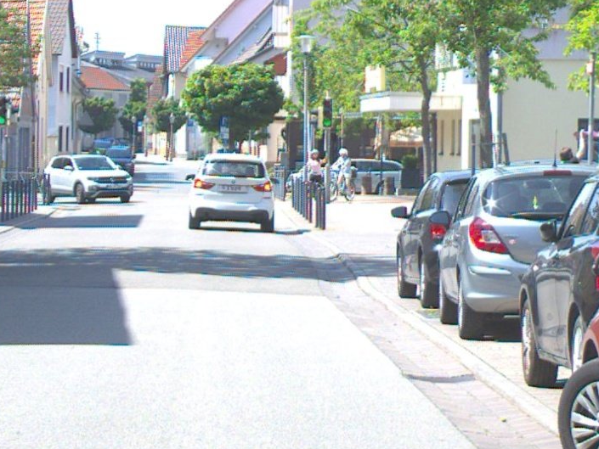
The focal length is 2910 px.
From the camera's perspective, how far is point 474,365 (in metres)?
21.5

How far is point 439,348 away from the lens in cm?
2358

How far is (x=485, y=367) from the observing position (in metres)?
21.3

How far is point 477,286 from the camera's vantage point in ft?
83.3
